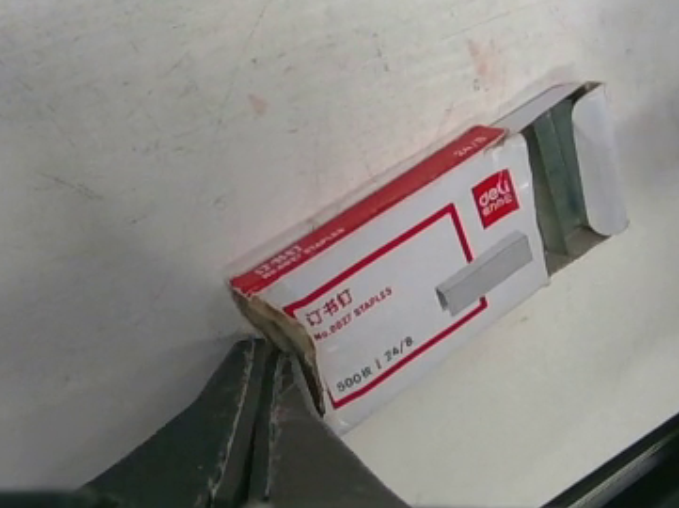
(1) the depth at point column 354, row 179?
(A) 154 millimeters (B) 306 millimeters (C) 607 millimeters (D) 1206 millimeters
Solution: (A) 154 millimeters
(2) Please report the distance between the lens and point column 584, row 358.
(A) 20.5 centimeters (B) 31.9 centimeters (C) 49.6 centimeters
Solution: (A) 20.5 centimeters
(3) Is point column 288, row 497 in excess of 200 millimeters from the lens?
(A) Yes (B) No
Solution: (B) No
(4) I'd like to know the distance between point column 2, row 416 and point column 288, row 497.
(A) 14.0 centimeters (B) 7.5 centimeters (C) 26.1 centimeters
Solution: (B) 7.5 centimeters
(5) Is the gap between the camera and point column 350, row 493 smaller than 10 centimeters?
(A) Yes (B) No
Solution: (A) Yes
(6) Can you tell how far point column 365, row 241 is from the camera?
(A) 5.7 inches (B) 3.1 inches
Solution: (A) 5.7 inches
